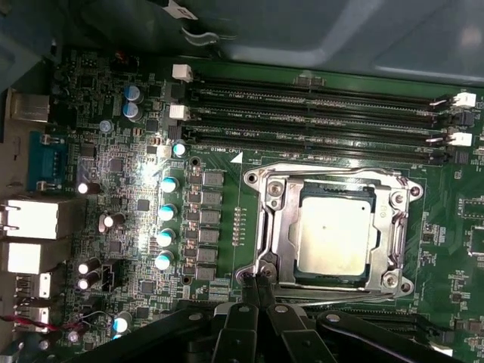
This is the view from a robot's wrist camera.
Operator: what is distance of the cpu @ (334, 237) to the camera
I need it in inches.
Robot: ~6.5 in
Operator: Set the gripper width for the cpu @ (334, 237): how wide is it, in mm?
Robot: ~39 mm
